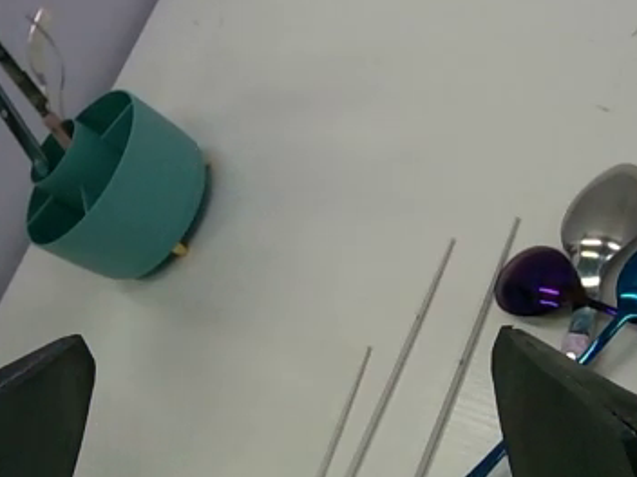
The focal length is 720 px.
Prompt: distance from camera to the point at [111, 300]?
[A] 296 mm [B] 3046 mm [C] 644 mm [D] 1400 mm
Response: C

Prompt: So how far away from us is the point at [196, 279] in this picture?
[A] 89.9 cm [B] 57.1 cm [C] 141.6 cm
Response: B

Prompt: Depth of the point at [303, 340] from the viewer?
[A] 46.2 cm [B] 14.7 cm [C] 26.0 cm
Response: A

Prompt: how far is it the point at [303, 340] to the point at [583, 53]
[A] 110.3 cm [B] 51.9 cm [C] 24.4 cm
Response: C

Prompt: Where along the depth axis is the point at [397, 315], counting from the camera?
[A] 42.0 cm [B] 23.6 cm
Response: A

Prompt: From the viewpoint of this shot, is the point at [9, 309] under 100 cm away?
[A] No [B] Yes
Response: B

